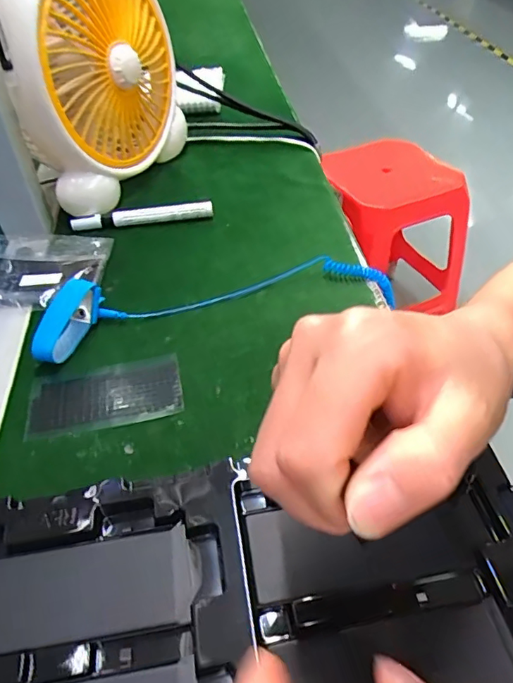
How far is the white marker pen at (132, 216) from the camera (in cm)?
53.1
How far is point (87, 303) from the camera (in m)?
0.424
